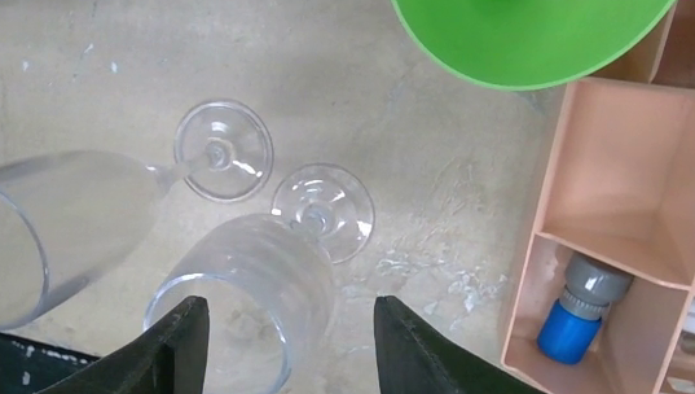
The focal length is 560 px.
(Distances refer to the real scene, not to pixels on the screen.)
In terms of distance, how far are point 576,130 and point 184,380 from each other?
25.5 cm

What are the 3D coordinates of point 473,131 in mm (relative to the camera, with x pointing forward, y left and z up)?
(343, -73, 38)

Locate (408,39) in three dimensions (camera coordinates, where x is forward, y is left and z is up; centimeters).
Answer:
(33.8, -3.4, 9.0)

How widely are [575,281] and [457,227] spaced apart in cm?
7.4

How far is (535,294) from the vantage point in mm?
353

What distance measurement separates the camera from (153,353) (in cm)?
9.7

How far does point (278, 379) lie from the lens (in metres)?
0.20

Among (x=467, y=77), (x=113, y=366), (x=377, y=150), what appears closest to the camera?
(x=113, y=366)

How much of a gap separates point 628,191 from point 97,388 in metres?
0.30

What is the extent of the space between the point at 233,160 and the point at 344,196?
3.10 inches

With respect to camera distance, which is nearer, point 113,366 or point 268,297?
point 113,366

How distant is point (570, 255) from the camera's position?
1.126 ft

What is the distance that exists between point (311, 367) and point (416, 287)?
0.10 m

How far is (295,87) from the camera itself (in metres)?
0.36

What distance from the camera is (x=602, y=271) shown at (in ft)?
1.03

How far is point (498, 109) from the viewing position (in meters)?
0.34

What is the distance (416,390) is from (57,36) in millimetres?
379

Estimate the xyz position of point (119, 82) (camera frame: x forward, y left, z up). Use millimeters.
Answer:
(377, 155, 78)

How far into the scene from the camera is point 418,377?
95 mm

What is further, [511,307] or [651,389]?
[511,307]

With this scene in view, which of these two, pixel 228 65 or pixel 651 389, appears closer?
pixel 651 389

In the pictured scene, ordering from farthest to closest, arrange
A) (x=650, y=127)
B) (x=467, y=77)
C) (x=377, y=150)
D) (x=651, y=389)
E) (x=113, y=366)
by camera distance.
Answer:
(x=377, y=150)
(x=650, y=127)
(x=651, y=389)
(x=467, y=77)
(x=113, y=366)

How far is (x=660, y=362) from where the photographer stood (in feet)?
0.87
